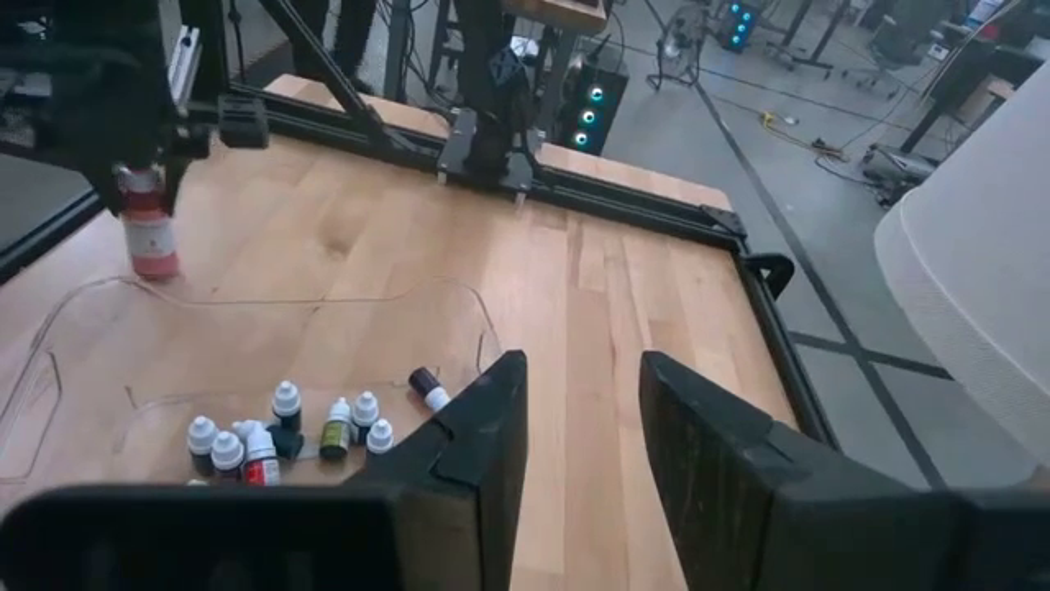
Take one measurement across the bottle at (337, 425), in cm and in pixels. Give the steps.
Real size: about 4.7 cm
Opposite edges: (332, 458), (343, 397)
Size in pixels = sqrt((343 - 332)^2 + (458 - 397)^2) = 62 px
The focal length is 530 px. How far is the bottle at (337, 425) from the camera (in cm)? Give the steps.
Depth = focal length * real size / size in pixels = 530 * 4.7 / 62 = 40.2 cm
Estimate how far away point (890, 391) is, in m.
2.182
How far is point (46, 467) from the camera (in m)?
0.329
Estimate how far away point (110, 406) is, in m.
0.369
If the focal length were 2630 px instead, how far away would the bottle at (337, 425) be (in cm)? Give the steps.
Depth = focal length * real size / size in pixels = 2630 * 4.7 / 62 = 199.4 cm
